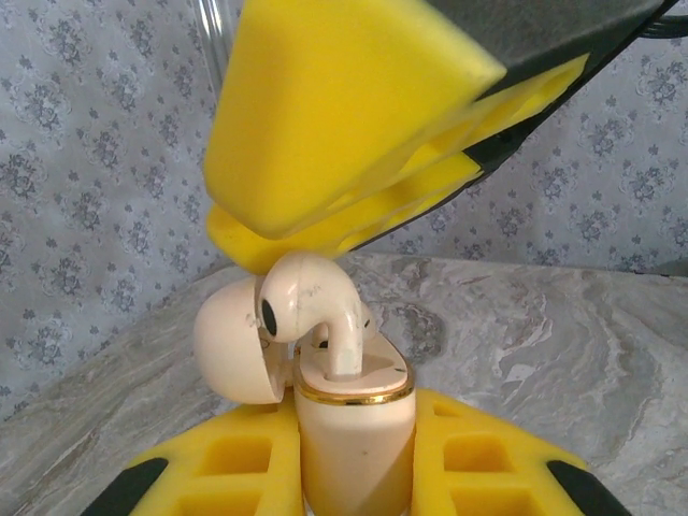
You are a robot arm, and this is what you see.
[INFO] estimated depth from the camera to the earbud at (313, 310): 3 inches.
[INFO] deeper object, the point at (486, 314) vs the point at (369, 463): The point at (486, 314).
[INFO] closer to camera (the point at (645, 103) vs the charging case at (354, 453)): The charging case at (354, 453).
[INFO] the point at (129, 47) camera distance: 23 inches.
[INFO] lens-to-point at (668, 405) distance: 15 inches.
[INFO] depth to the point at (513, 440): 3 inches.
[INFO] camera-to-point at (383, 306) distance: 22 inches.
